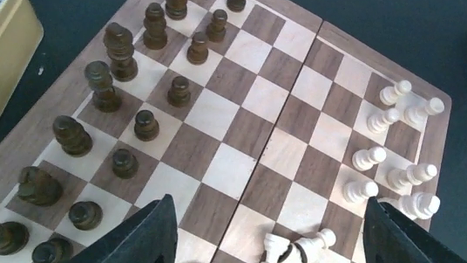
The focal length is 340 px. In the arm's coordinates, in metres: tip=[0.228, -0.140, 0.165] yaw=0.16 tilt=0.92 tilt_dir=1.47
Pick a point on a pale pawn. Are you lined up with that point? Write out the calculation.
Pale pawn: at (379, 121)
Going straight down, the gripper lands at: (205, 240)
Error right in the picture ≈ 0.128 m
Error up in the picture ≈ 0.090 m
Picture right, in the arm's axes = (cos(yaw), sin(yaw)) = (cos(0.16), sin(0.16)) = (0.987, 0.159)
Picture up, in the arm's axes = (-sin(yaw), cos(yaw)) = (-0.159, 0.987)
Move = error right × picture right + error up × picture up = 0.128 × (0.987, 0.159) + 0.090 × (-0.159, 0.987) = (0.112, 0.109) m
Goal = tip + move = (0.228, -0.140) + (0.112, 0.109) = (0.340, -0.031) m
Length of the move = √(0.112² + 0.109²) = 0.156 m
Lined up (within 0.02 m)? 0.156 ≥ 0.02, so no
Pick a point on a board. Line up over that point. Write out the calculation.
Board: at (242, 157)
Going straight down, the gripper lands at: (205, 240)
Error right in the picture ≈ 0.022 m
Error up in the picture ≈ 0.054 m
Picture right, in the arm's axes = (cos(yaw), sin(yaw)) = (cos(0.16), sin(0.16)) = (0.987, 0.159)
Picture up, in the arm's axes = (-sin(yaw), cos(yaw)) = (-0.159, 0.987)
Move = error right × picture right + error up × picture up = 0.022 × (0.987, 0.159) + 0.054 × (-0.159, 0.987) = (0.013, 0.057) m
Goal = tip + move = (0.228, -0.140) + (0.013, 0.057) = (0.241, -0.083) m
Length of the move = √(0.013² + 0.057²) = 0.058 m
Lined up before the move (within 0.02 m)? 0.058 ≥ 0.02, so no
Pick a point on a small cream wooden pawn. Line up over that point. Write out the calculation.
Small cream wooden pawn: at (391, 93)
Going straight down, the gripper lands at: (205, 240)
Error right in the picture ≈ 0.142 m
Error up in the picture ≈ 0.116 m
Picture right, in the arm's axes = (cos(yaw), sin(yaw)) = (cos(0.16), sin(0.16)) = (0.987, 0.159)
Picture up, in the arm's axes = (-sin(yaw), cos(yaw)) = (-0.159, 0.987)
Move = error right × picture right + error up × picture up = 0.142 × (0.987, 0.159) + 0.116 × (-0.159, 0.987) = (0.122, 0.137) m
Goal = tip + move = (0.228, -0.140) + (0.122, 0.137) = (0.350, -0.003) m
Length of the move = √(0.122² + 0.137²) = 0.183 m
Lined up before the move (within 0.02 m)? 0.183 ≥ 0.02, so no
